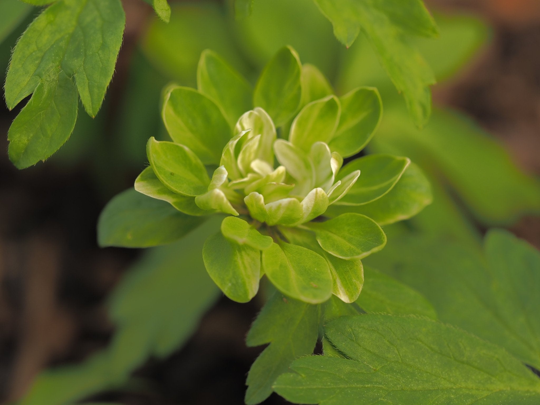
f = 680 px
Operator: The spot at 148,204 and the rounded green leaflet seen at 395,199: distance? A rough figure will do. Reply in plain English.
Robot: The distance of the spot at 148,204 from the rounded green leaflet seen at 395,199 is about 0.03 metres.
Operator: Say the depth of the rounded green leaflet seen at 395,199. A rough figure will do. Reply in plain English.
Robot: The depth of the rounded green leaflet seen at 395,199 is 0.09 metres.
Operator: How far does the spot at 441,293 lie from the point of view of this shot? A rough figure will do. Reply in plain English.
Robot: The spot at 441,293 is at a depth of 0.10 metres.
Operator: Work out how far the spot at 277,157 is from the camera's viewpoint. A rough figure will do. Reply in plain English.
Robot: Along the camera's viewing axis, the spot at 277,157 is 0.09 metres out.
